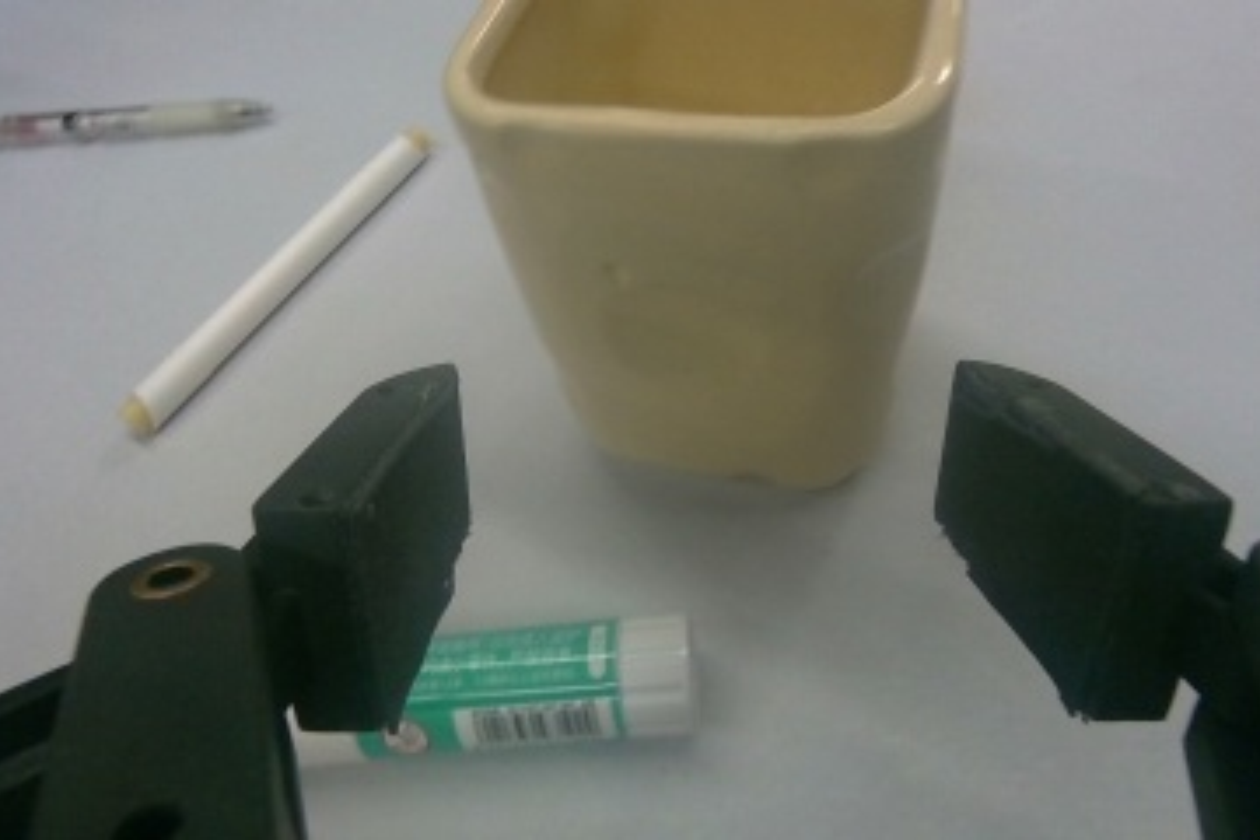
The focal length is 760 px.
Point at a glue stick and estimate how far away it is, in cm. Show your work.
Location: (586, 680)
Opposite edges: (488, 632), (497, 748)
Span in the image = sqrt((497 - 488)^2 + (748 - 632)^2) = 116 px
Actual span ≈ 2.3 cm
Depth = focal length * actual span / span in the image = 760 * 2.3 / 116 = 15.1 cm
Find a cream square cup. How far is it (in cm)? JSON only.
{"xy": [705, 134], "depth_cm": 10.8}
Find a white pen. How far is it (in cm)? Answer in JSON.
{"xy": [222, 113], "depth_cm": 32.2}
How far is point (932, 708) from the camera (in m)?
0.162
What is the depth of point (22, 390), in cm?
25.7
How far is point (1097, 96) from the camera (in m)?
0.262
